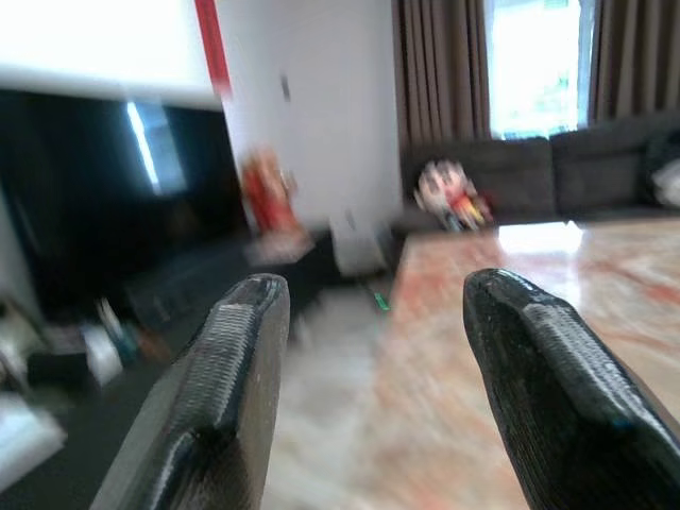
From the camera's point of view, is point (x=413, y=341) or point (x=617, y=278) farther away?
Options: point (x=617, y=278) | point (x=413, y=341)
point (x=617, y=278)
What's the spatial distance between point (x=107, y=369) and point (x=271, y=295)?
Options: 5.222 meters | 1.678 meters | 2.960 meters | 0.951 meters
0.951 meters
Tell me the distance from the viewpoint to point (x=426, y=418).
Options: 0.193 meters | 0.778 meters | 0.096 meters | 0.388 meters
0.388 meters
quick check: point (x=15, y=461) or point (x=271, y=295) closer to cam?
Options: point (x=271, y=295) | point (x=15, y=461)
point (x=271, y=295)
